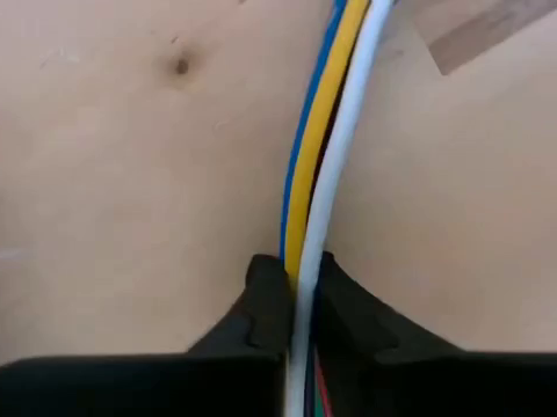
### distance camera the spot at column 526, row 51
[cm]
7.9 centimeters.

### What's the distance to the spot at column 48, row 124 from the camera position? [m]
0.081 meters.

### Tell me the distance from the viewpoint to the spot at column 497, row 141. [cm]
8.2 centimeters.

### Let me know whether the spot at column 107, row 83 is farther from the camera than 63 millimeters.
Yes.

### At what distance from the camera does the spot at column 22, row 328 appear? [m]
0.090 meters.

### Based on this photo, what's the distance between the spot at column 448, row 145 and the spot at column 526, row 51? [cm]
2.4 centimeters.

